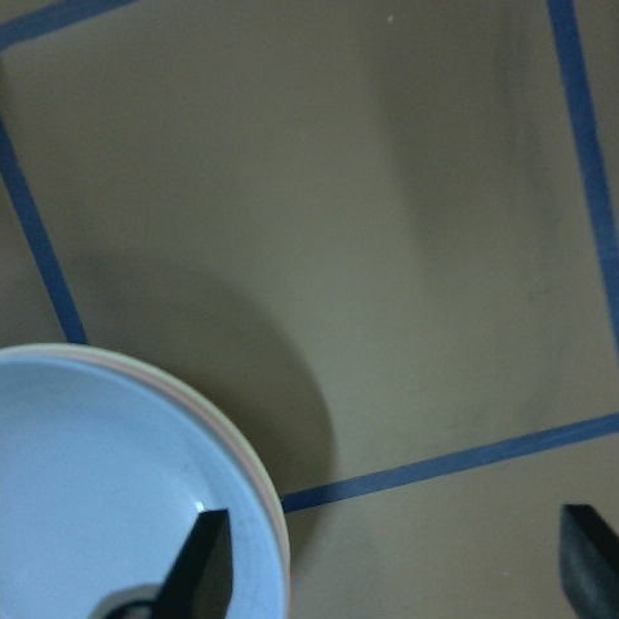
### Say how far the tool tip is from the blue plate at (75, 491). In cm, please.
19.8

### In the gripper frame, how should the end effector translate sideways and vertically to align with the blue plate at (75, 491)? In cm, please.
14.5 left / 4.6 down

